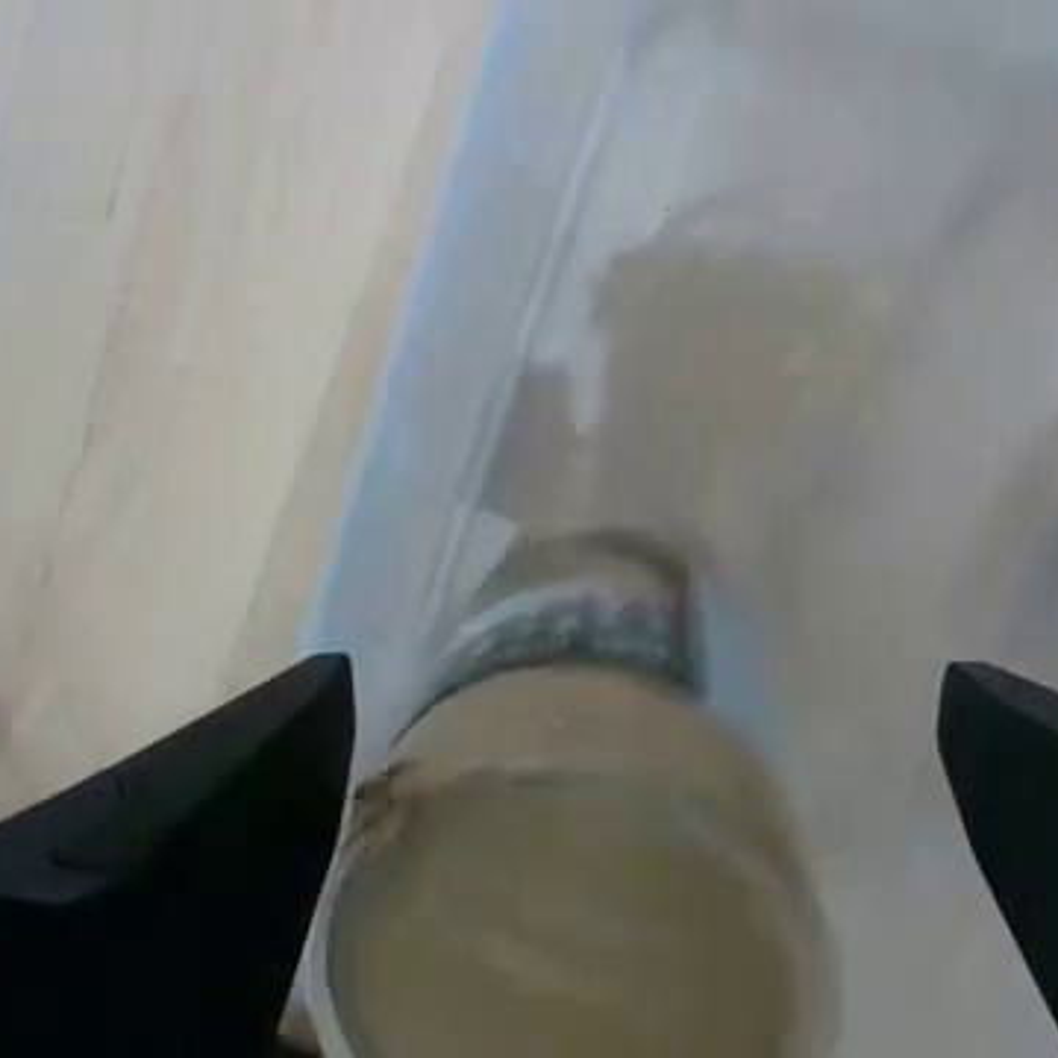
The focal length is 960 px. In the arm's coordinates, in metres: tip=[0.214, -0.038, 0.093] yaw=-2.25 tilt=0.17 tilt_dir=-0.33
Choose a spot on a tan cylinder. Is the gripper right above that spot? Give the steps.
Tan cylinder: pixel (583, 853)
Spot straight below the gripper: (625, 704)
Offset right in the picture ~ -0.004 m
Offset up in the picture ~ -0.014 m
Picture right, in the arm's axes = (cos(yaw), sin(yaw)) = (cos(-2.25), sin(-2.25)) = (-0.628, -0.778)
Picture up, in the arm's axes = (-sin(yaw), cos(yaw)) = (0.778, -0.628)
Move = offset right * picture right + offset up * picture up = -0.004 * (-0.628, -0.778) + (-0.014) * (0.778, -0.628) = (-0.008, 0.012) m
New position = tip + move = (0.214, -0.038) + (-0.008, 0.012) = (0.206, -0.026) m
Distance to move = sqrt((-0.008)**2 + 0.012**2) = 0.014 m
Lined up (within 0.02 m)? 0.014 < 0.02, so yes
